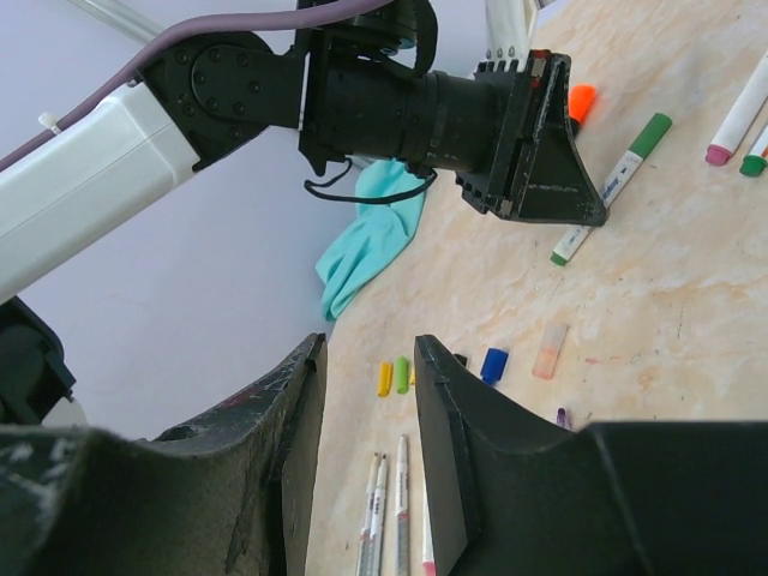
**What's the forward offset of the orange cap at <582, 95> from the fingertips along the tool axis? Roughly is fine.**
About 0.32 meters.

**The green cap at <657, 126> is on the left or the right of the end effector?**
Right.

**How far forward, along the gripper's axis, is the white pen at <401, 510> from the tips of the jaws? Roughly is fine.**
About 0.03 meters.

**Guess how far the green cap at <657, 126> is from the lens. Roughly is fine.**
About 0.32 meters.

**Is the orange cap at <582, 95> sitting left or right of the fingertips?**
Right.

